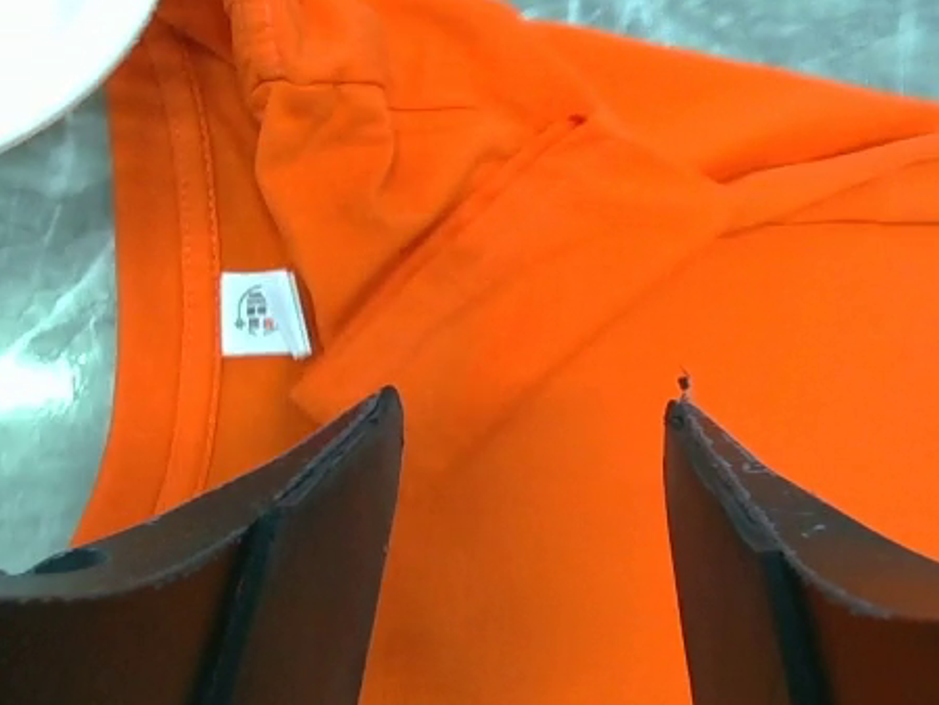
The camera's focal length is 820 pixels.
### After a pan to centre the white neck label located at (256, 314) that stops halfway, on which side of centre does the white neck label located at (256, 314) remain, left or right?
Left.

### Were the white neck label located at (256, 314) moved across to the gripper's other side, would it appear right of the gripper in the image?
Yes.

